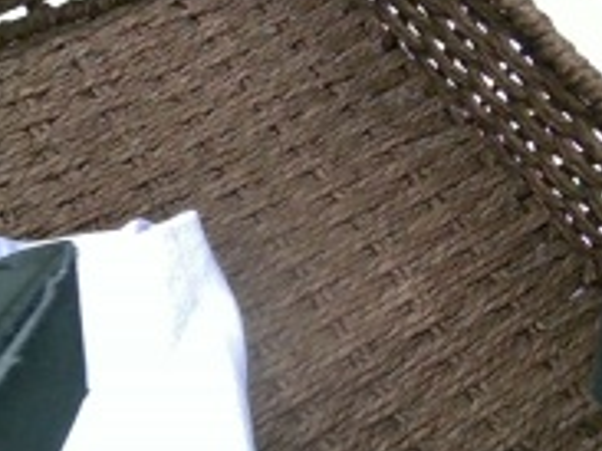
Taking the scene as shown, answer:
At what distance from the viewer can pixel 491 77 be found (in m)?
0.251

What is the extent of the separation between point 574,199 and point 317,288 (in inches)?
3.69

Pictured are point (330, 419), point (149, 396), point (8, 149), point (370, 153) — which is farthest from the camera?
point (370, 153)

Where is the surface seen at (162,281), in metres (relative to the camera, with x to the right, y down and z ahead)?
(-0.038, 0.015, 0.192)

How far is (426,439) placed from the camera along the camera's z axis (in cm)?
22.7

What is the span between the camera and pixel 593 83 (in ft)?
0.706

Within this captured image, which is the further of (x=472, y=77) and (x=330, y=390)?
(x=472, y=77)

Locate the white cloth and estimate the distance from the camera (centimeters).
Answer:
(152,403), 18.5 centimeters

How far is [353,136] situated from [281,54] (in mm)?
46

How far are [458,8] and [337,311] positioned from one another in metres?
0.111

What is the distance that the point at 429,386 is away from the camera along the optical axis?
0.235 m

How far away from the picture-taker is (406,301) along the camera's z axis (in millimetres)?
246

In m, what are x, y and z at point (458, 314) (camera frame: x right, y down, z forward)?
(0.054, 0.031, 0.247)

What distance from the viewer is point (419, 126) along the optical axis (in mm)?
277

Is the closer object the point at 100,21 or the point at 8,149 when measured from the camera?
the point at 8,149

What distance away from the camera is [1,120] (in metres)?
0.251

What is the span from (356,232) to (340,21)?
3.68 inches

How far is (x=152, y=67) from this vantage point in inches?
10.62
